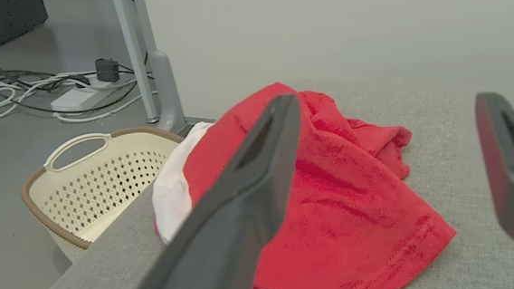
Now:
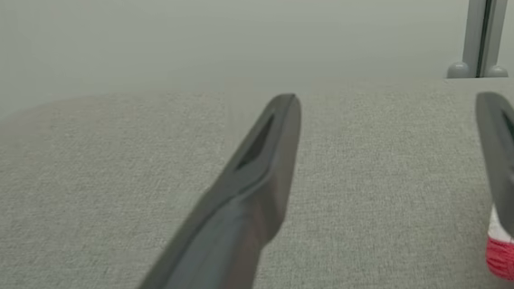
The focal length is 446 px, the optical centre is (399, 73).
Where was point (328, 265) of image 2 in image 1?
out of view
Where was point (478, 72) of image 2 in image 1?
out of view
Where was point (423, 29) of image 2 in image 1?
out of view
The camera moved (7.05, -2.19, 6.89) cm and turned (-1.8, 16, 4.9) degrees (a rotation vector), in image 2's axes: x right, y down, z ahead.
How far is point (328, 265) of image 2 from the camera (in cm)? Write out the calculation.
In image 1: out of view, so can't triangulate
Depth by eye ≈ 25.3 cm
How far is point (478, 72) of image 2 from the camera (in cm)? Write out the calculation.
In image 1: out of view, so can't triangulate
Depth by eye ≈ 83.5 cm
